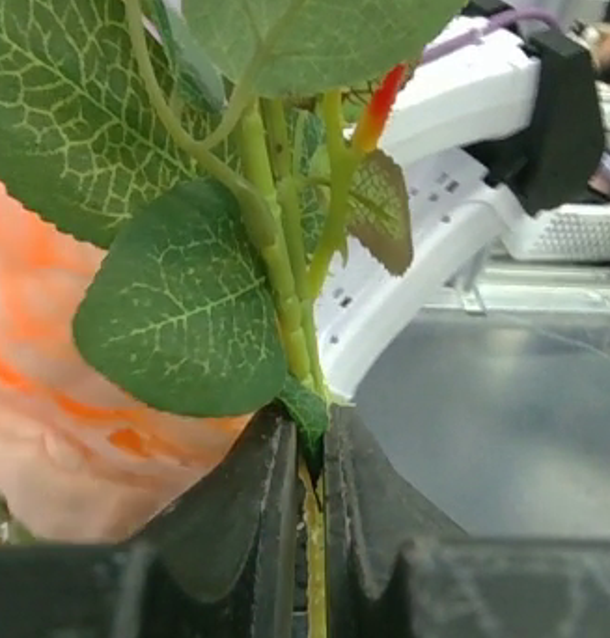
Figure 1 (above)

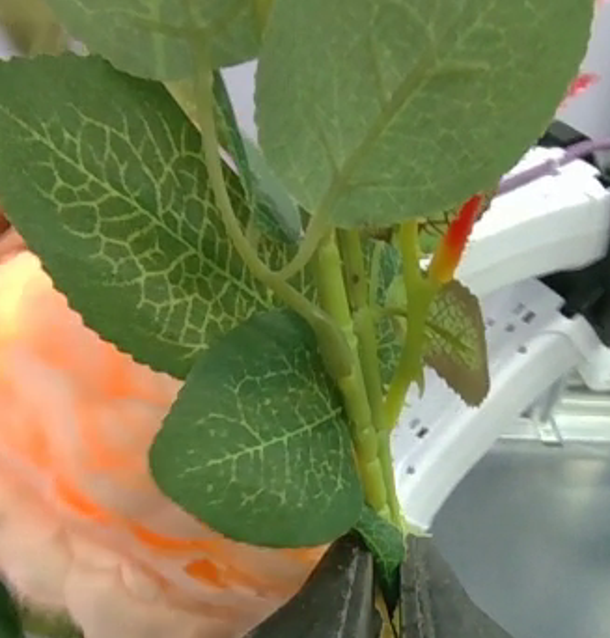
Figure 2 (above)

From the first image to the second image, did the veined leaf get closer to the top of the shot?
no
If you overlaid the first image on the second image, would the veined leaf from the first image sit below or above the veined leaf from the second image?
above
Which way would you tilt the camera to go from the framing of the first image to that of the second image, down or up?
up
